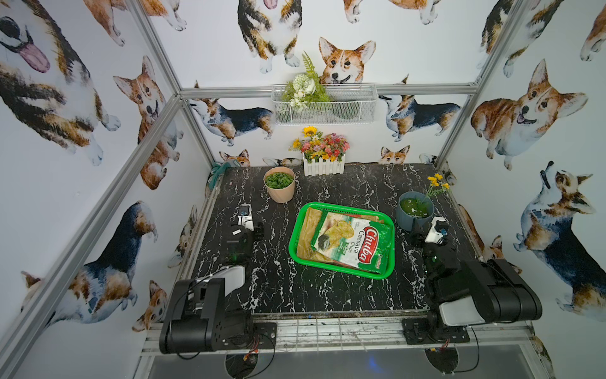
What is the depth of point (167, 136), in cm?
87.5
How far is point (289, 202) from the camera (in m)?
1.10
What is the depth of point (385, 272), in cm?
78.7
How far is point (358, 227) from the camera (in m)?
0.90
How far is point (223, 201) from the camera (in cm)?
111.2
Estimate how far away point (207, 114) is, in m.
1.03
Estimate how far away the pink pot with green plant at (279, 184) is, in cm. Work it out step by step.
Edges: (279, 166), (279, 202)
Physical size ~ 16.3 cm
Apparent size = 202 - 166 = 36 px
Focal length ~ 240 px
Depth = focal length * physical size / apparent size = 240 * 16.3 / 36 = 108.7 cm
